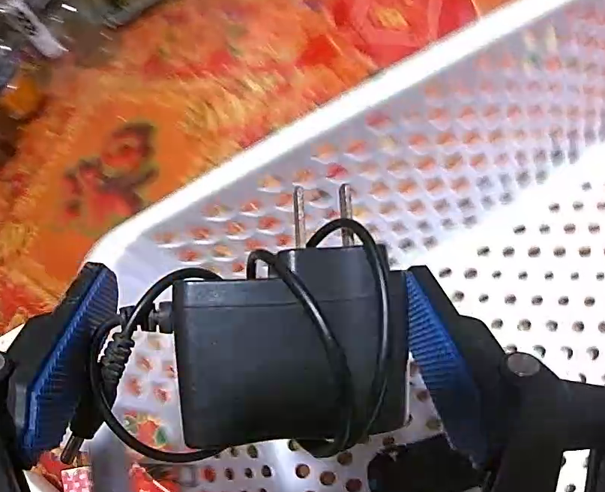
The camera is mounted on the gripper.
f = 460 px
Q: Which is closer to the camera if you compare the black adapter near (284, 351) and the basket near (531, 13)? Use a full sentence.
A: Looking at the black adapter near (284, 351) and the basket near (531, 13), what sits nearer the lens is the black adapter.
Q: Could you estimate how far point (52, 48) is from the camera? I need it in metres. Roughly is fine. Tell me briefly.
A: Measured from the camera, point (52, 48) is 0.57 metres away.
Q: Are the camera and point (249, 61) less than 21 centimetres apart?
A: No.
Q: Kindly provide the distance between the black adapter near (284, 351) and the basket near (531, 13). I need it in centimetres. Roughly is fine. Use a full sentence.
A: A straight line from the black adapter near (284, 351) to the basket near (531, 13) would be 15 centimetres long.
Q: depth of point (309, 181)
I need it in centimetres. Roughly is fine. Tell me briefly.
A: The distance between the lens and point (309, 181) is 19 centimetres.
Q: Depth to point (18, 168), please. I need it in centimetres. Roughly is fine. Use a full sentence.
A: Relative to the camera, point (18, 168) sits at a depth of 49 centimetres.
